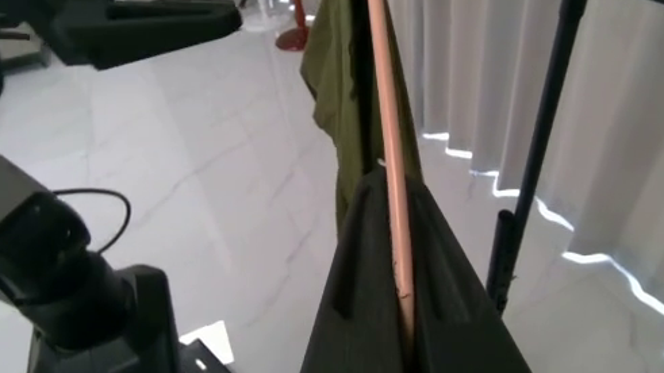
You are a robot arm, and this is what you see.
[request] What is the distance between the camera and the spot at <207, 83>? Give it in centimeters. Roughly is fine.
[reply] 263
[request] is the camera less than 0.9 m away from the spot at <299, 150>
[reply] No
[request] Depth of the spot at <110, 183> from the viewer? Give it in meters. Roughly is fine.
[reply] 2.02
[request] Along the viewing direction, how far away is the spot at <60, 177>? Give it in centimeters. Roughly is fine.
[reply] 211
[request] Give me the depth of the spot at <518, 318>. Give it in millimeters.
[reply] 1312
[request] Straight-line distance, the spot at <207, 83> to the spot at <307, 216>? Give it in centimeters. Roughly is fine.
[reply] 134
